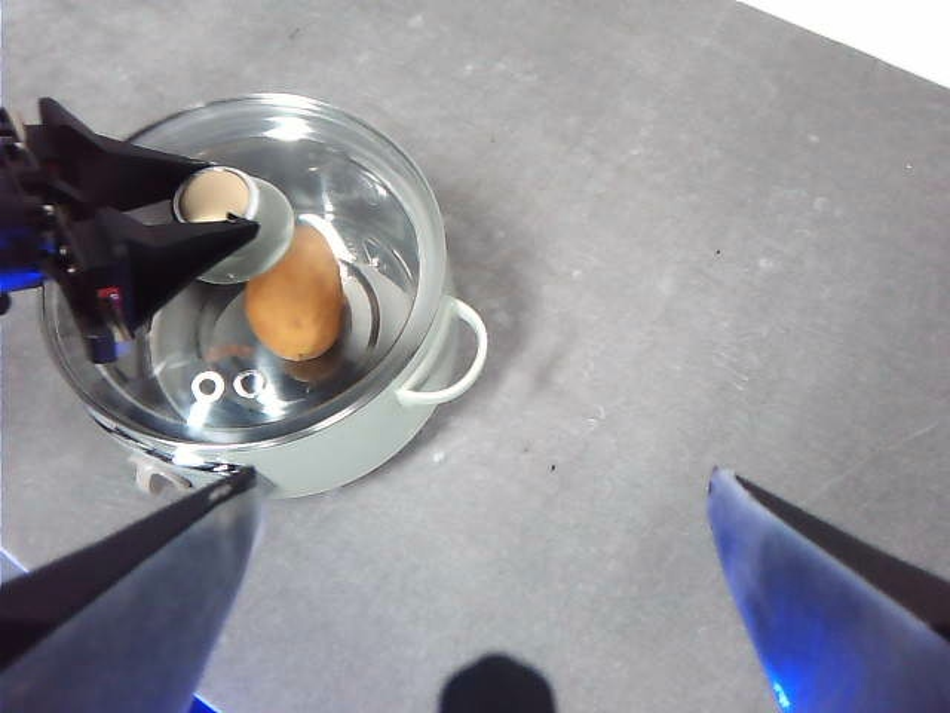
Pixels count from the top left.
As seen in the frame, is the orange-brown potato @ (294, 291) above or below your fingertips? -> Above.
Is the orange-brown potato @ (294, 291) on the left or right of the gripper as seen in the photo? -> Left.
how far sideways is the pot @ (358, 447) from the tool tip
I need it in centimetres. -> Left 8.0 cm.
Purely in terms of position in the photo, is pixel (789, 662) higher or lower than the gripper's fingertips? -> Lower.
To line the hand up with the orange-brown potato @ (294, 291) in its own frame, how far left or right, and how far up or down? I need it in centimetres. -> Left 12.4 cm, down 4.7 cm.
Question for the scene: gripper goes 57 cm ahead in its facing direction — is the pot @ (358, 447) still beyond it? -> No.
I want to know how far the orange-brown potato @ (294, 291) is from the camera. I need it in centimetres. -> 43.5 cm.
